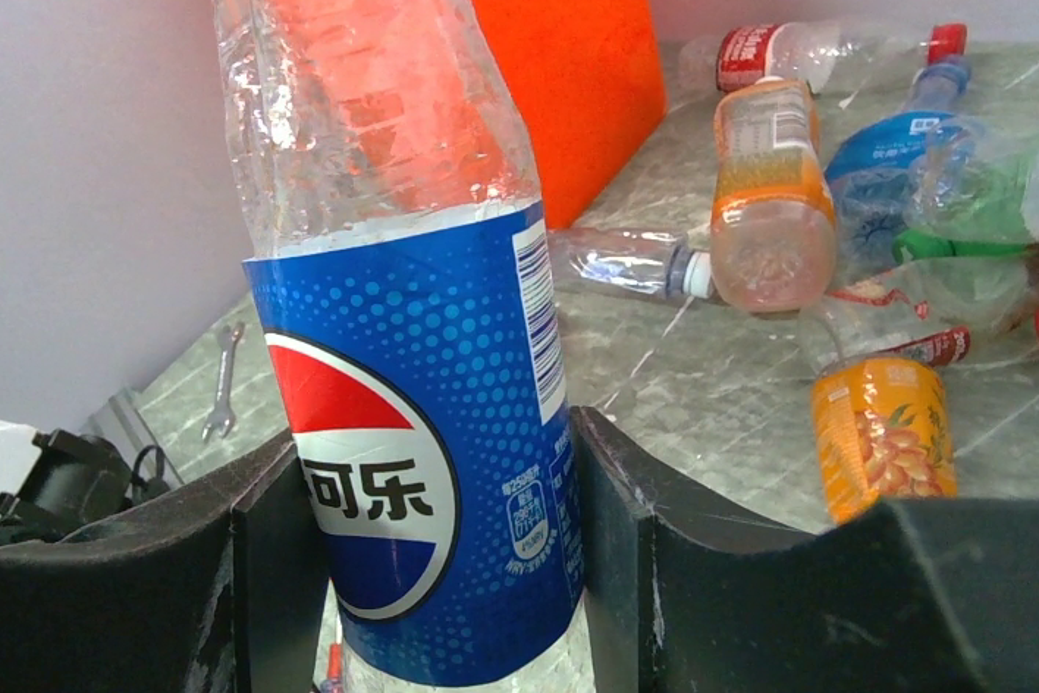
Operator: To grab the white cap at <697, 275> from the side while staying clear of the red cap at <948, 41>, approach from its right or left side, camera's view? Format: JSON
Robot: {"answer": "left"}
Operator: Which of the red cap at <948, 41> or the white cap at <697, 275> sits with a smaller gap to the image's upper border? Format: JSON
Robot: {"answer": "the red cap"}
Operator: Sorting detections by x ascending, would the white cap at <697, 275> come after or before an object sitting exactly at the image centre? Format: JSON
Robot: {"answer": "after"}
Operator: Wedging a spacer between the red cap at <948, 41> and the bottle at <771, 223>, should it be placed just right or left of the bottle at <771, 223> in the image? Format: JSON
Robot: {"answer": "right"}
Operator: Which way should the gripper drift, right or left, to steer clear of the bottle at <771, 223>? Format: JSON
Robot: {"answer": "left"}
